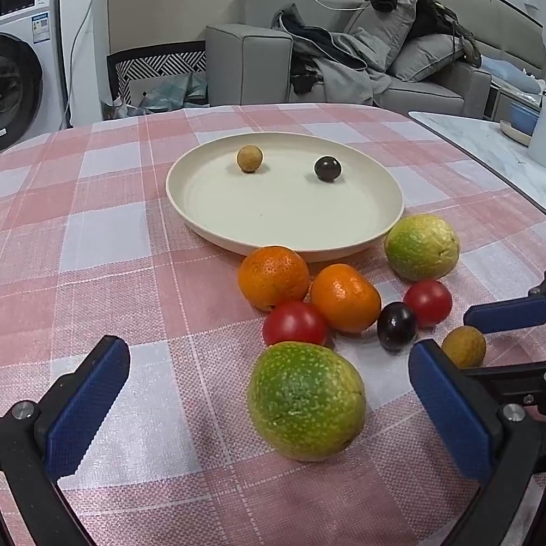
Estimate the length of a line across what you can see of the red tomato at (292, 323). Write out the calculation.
Real size ≈ 3.1 cm
Opposite edges: (264, 323), (326, 323)
Size in pixels = 326 - 264 = 62 px
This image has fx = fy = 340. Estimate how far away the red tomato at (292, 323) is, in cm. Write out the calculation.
Depth = focal length × real size / size in pixels = 340 × 3.1 / 62 = 17.0 cm
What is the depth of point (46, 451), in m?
0.054
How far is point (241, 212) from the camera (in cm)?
26.7
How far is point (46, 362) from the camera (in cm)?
15.0
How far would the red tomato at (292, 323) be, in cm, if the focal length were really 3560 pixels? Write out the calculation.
Depth = focal length × real size / size in pixels = 3560 × 3.1 / 62 = 178.0 cm
